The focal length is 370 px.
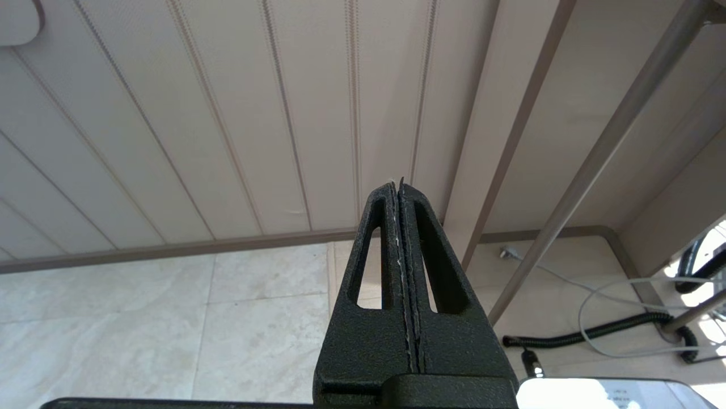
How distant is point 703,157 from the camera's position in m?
0.764

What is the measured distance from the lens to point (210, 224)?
90.2cm

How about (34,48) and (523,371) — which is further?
(523,371)

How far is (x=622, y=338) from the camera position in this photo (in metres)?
0.847

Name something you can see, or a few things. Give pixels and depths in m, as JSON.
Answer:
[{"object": "tiled floor", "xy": [169, 330], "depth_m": 0.847}]

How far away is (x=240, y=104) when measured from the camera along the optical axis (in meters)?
0.663

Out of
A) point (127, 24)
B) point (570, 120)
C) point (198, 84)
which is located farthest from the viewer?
point (570, 120)

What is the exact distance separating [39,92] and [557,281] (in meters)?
1.135

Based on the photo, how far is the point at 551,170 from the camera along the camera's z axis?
820mm

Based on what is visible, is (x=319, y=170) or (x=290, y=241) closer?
(x=319, y=170)

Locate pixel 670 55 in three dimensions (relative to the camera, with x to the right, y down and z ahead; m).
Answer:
(0.242, -0.118, 0.291)

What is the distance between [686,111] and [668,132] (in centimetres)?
5.2

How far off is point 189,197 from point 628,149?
0.966 metres

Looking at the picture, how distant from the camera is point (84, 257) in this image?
93.3 cm

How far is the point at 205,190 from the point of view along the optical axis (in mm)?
812

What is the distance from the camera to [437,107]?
72.0 centimetres

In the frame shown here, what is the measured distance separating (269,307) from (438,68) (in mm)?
642

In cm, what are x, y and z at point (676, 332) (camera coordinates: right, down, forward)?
(72.1, 29.2, 84.5)
